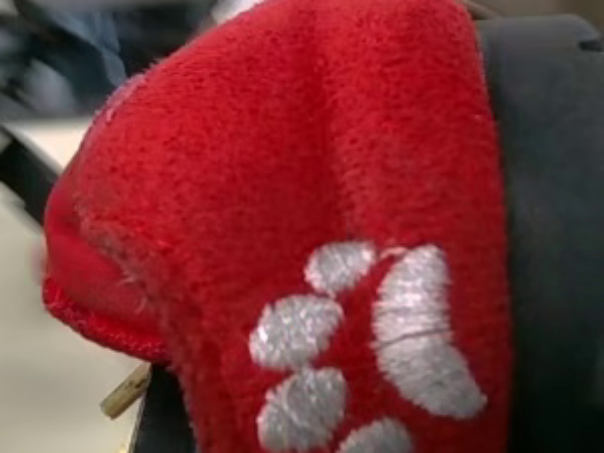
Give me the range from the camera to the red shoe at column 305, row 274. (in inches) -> 2.2 in
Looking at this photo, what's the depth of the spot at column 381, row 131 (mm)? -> 57 mm
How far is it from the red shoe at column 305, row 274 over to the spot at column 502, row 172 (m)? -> 0.016 m
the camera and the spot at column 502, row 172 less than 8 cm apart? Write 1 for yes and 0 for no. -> 1
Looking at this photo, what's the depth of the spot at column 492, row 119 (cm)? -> 5.9 cm
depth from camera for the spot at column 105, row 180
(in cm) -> 6.1 cm
